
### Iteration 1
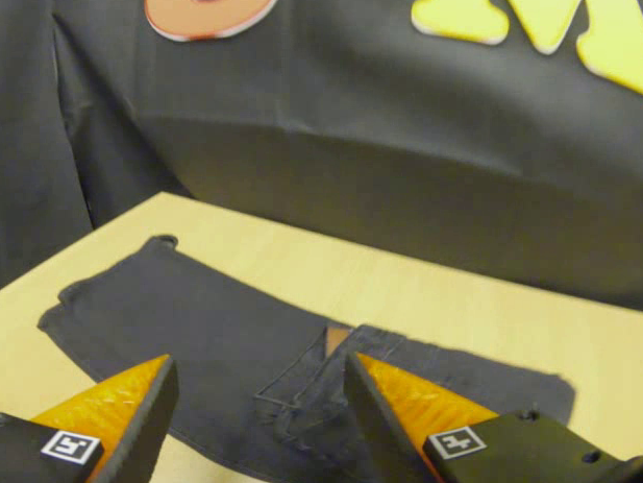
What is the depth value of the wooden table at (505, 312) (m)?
0.41 m
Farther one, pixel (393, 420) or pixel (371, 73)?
pixel (371, 73)
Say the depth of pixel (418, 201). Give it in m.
0.43 m
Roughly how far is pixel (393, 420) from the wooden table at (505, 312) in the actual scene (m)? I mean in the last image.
0.40 m
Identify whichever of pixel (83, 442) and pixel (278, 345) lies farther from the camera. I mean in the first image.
pixel (278, 345)

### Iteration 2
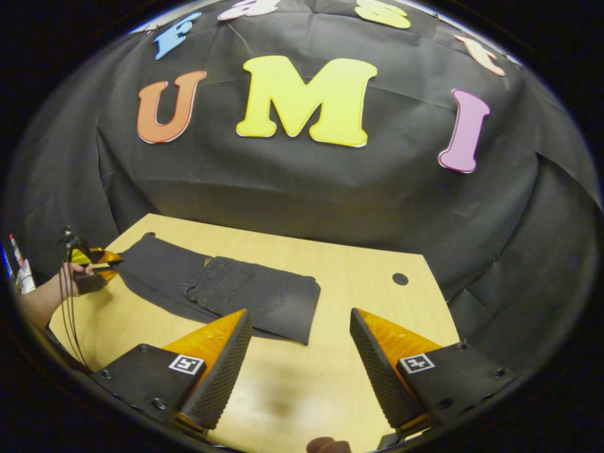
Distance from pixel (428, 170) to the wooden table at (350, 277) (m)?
0.42 m
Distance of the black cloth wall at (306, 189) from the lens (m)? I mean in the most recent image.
0.56 m
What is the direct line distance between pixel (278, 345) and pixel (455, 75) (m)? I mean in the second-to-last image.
0.39 m
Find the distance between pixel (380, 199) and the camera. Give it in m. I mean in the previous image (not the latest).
0.45 m
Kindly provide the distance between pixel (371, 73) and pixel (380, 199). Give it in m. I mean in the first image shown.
0.19 m
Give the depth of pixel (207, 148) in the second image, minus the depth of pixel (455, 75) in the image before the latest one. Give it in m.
0.19 m
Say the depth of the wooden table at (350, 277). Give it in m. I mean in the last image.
0.54 m
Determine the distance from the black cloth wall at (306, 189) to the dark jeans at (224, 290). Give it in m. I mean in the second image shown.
0.37 m
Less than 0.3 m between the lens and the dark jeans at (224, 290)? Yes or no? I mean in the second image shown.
no
